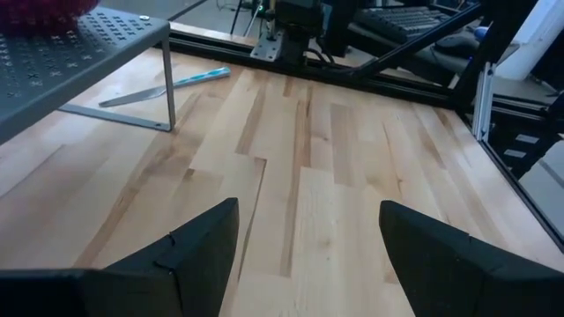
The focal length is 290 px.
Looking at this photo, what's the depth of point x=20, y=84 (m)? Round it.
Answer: Around 0.17 m.
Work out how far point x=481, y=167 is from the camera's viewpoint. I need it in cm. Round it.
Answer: That's 44 cm.
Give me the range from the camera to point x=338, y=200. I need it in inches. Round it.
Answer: I'd estimate 13 in.
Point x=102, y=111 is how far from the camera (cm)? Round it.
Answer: Point x=102, y=111 sits about 38 cm away.
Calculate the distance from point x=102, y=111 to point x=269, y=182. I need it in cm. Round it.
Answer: Somewhere around 25 cm.
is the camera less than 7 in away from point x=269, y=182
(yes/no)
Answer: No
